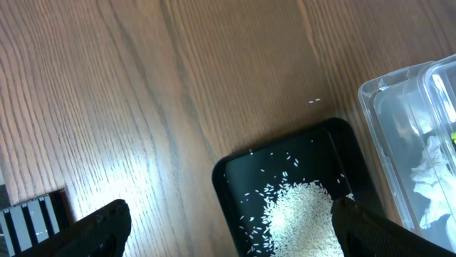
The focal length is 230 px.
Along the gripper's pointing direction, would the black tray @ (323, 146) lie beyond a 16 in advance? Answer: nope
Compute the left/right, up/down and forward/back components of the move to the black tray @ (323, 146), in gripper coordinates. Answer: 13 cm right, 9 cm down, 21 cm forward
